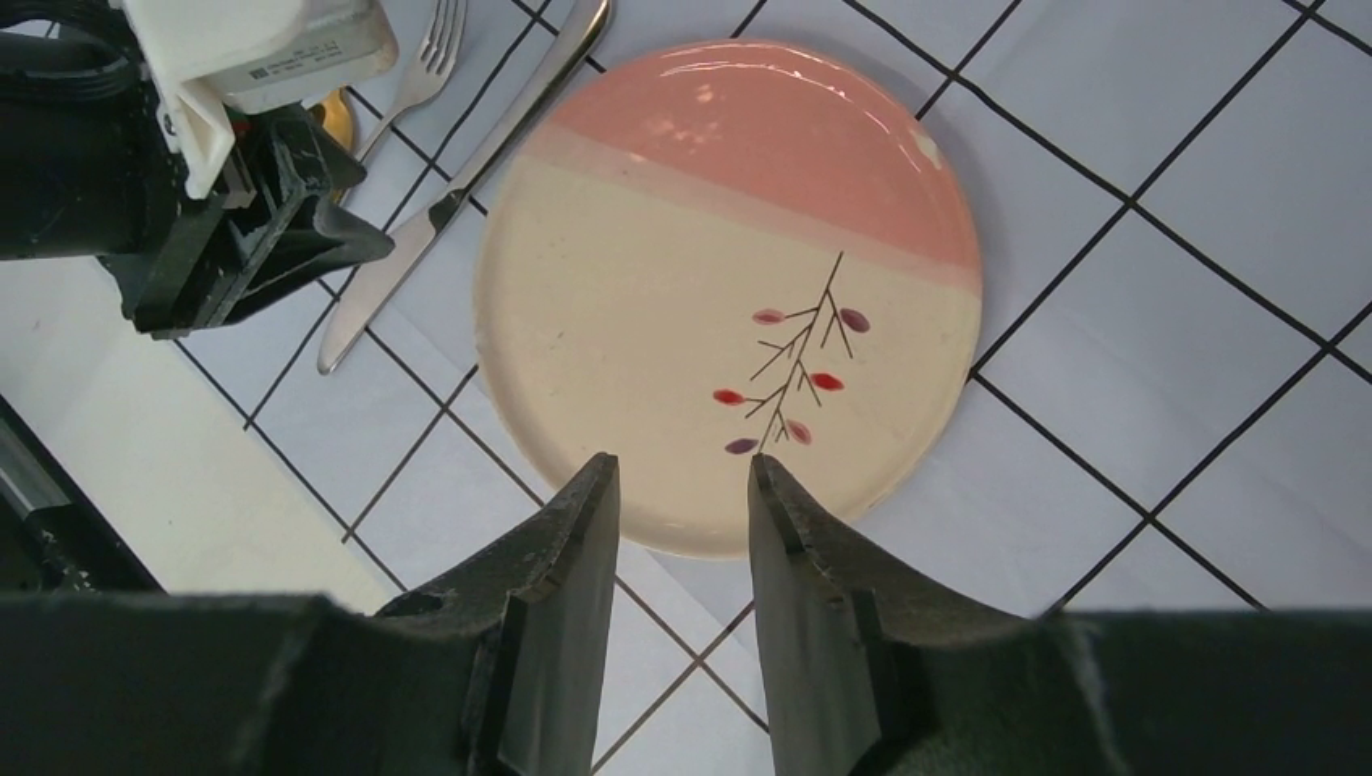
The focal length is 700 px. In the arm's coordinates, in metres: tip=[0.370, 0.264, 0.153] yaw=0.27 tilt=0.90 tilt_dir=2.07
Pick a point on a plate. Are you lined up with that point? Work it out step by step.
Plate: pixel (727, 291)
Spot straight below the gripper: (780, 422)
Gap right in the picture ≈ -0.022 m
Gap up in the picture ≈ 0.054 m
Picture right, in the arm's axes = (cos(yaw), sin(yaw)) = (cos(0.27), sin(0.27)) = (0.964, 0.267)
Picture up, in the arm's axes = (-sin(yaw), cos(yaw)) = (-0.267, 0.964)
Move = gap right * picture right + gap up * picture up = -0.022 * (0.964, 0.267) + 0.054 * (-0.267, 0.964) = (-0.036, 0.046) m
Target = tip + move = (0.370, 0.264) + (-0.036, 0.046) = (0.334, 0.310) m
Distance to move = sqrt((-0.036)^2 + 0.046^2) = 0.058 m
Lined up (within 0.02 m)? 0.058 >= 0.02, so no
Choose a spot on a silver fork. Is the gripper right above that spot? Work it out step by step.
Silver fork: pixel (436, 57)
Spot straight below the gripper: (780, 422)
Gap right in the picture ≈ -0.164 m
Gap up in the picture ≈ 0.169 m
Picture right, in the arm's axes = (cos(yaw), sin(yaw)) = (cos(0.27), sin(0.27)) = (0.964, 0.267)
Picture up, in the arm's axes = (-sin(yaw), cos(yaw)) = (-0.267, 0.964)
Move = gap right * picture right + gap up * picture up = -0.164 * (0.964, 0.267) + 0.169 * (-0.267, 0.964) = (-0.203, 0.119) m
Target = tip + move = (0.370, 0.264) + (-0.203, 0.119) = (0.167, 0.383) m
Distance to move = sqrt((-0.203)^2 + 0.119^2) = 0.235 m
Lined up (within 0.02 m)? 0.235 >= 0.02, so no
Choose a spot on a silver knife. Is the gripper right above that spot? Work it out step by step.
Silver knife: pixel (345, 322)
Spot straight below the gripper: (780, 422)
Gap right in the picture ≈ -0.216 m
Gap up in the picture ≈ 0.045 m
Picture right, in the arm's axes = (cos(yaw), sin(yaw)) = (cos(0.27), sin(0.27)) = (0.964, 0.267)
Picture up, in the arm's axes = (-sin(yaw), cos(yaw)) = (-0.267, 0.964)
Move = gap right * picture right + gap up * picture up = -0.216 * (0.964, 0.267) + 0.045 * (-0.267, 0.964) = (-0.220, -0.014) m
Target = tip + move = (0.370, 0.264) + (-0.220, -0.014) = (0.150, 0.250) m
Distance to move = sqrt((-0.220)^2 + (-0.014)^2) = 0.220 m
Lined up (within 0.02 m)? 0.220 >= 0.02, so no
